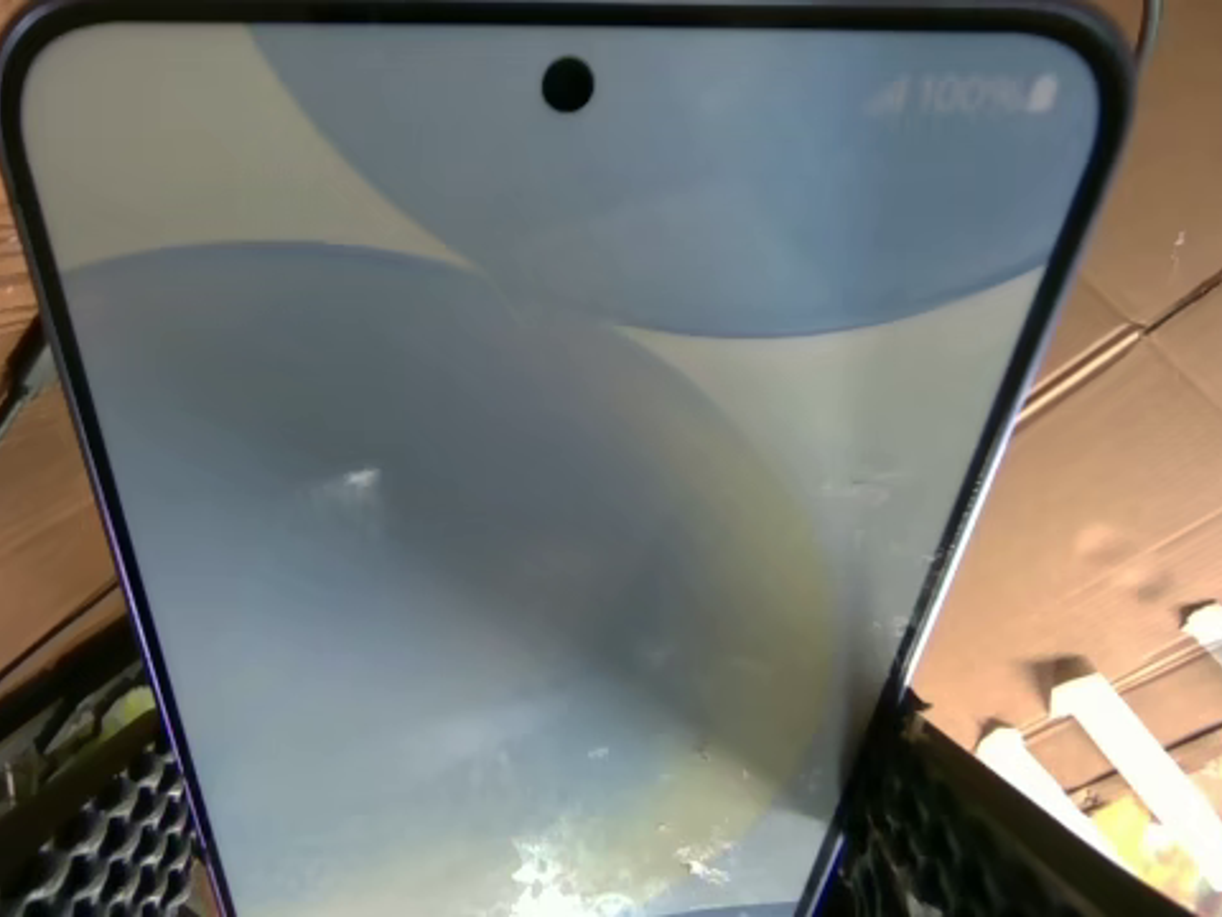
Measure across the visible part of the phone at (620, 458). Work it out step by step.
Physical span ≈ 7.6 cm
Edge pixels: (87, 458), (994, 458)
Span in the image = 994 - 87 = 907 px
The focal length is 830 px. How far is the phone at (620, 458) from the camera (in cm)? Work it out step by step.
Depth = focal length * physical span / span in the image = 830 * 7.6 / 907 = 7.0 cm
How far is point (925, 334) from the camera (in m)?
0.063
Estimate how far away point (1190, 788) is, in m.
0.914
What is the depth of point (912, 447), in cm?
6.8
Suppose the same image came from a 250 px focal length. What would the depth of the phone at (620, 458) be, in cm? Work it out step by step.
Depth = focal length * physical span / span in the image = 250 * 7.6 / 907 = 2.1 cm
